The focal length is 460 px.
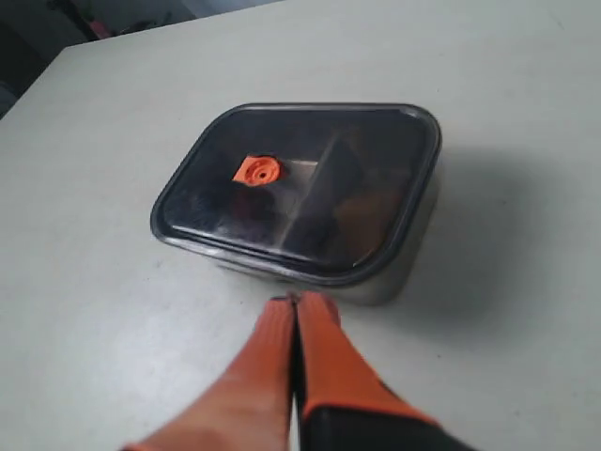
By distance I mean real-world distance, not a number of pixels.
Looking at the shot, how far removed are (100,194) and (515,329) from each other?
19.31 inches

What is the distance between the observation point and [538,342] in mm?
271

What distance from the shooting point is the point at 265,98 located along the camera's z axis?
55.6 centimetres

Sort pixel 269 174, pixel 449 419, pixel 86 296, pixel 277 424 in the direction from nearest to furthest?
pixel 277 424 < pixel 449 419 < pixel 269 174 < pixel 86 296

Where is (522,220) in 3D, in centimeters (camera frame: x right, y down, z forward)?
(15.4, 1.0, 32.1)

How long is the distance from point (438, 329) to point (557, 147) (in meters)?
0.166

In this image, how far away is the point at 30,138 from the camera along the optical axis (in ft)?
2.589

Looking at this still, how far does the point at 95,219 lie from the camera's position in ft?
1.808

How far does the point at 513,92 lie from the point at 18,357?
0.527 metres

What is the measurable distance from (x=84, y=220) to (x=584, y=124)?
0.521 meters

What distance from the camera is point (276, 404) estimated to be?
71 millimetres

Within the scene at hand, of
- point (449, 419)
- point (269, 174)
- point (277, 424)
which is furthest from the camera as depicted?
point (269, 174)

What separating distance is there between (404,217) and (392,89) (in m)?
0.220

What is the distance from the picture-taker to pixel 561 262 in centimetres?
29.3

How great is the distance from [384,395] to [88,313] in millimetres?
446

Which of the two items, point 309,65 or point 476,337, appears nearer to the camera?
point 476,337

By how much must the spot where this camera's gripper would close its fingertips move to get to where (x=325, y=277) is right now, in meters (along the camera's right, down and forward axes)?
(0.017, 0.012, 0.162)

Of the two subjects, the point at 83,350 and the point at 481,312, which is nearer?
the point at 481,312

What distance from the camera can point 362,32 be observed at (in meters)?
0.556

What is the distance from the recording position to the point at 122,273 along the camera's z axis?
0.468 m

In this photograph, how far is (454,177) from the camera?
368 mm

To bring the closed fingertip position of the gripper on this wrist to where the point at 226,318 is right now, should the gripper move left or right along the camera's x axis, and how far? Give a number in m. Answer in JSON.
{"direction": "left", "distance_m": 0.058}

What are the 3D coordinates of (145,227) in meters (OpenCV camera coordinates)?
(-0.165, 0.024, 0.498)

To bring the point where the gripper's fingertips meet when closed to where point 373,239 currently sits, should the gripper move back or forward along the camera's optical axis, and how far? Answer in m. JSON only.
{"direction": "forward", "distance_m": 0.165}

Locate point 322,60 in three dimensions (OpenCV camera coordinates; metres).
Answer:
(0.028, -0.173, 0.555)

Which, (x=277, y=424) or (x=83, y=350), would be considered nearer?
(x=277, y=424)

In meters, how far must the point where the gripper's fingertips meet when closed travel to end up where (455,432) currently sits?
0.192
